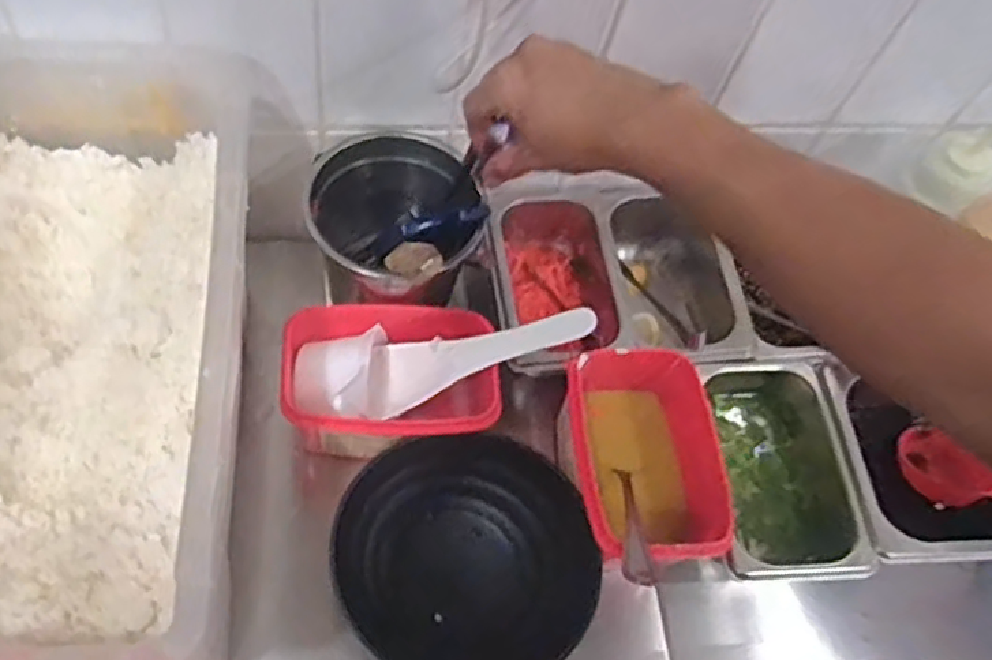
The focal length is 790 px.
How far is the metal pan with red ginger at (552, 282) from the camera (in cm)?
66.8
